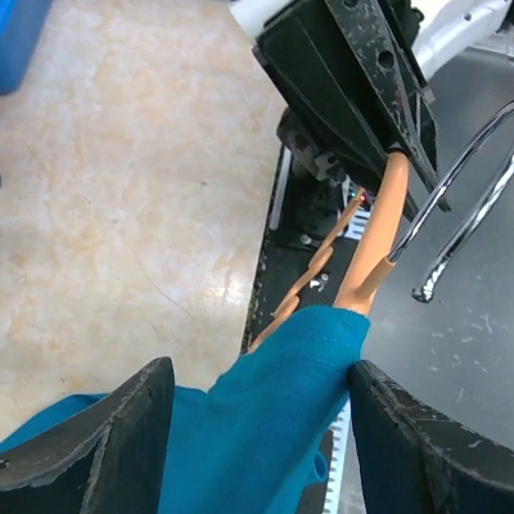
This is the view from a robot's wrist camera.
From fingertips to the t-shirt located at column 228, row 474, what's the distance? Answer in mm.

30 millimeters

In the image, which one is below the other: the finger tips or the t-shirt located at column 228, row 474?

the t-shirt located at column 228, row 474

